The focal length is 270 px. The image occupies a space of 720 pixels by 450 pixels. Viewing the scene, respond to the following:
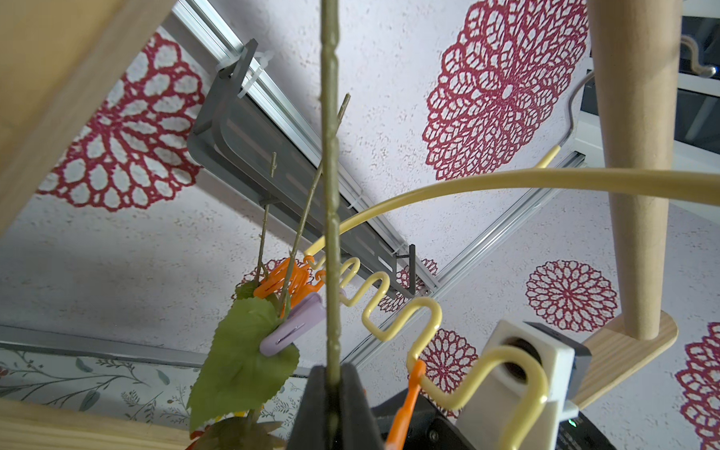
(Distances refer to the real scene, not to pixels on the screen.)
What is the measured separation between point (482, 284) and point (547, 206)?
0.28m

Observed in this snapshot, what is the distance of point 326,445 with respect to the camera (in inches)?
2.45

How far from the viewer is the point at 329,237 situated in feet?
0.25

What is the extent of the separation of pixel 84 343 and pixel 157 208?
0.744 feet

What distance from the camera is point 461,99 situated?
480 mm

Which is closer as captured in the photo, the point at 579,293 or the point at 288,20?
the point at 288,20

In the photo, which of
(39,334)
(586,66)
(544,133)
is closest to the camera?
(39,334)

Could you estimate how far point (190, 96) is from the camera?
281 mm

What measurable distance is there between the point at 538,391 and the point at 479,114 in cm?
49.1

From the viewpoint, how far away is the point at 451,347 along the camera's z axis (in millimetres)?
783

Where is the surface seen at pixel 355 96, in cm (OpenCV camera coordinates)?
(-0.8, -16.9, 37.9)

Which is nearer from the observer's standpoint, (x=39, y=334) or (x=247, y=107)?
(x=247, y=107)

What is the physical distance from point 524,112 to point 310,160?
1.610ft

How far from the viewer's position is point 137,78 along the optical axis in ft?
0.82

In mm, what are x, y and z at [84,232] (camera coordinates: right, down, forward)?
(-334, 8, 298)

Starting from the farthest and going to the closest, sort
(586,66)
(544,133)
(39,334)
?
(544,133)
(586,66)
(39,334)

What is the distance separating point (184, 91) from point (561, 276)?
0.88 m

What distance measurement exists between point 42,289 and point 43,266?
0.124 feet

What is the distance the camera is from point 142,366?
1.287 feet

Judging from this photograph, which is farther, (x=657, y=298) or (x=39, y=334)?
(x=39, y=334)

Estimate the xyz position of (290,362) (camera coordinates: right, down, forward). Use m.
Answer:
(-0.054, 0.098, 0.200)

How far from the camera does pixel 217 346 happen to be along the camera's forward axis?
19.7 cm

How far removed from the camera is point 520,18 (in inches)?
17.41
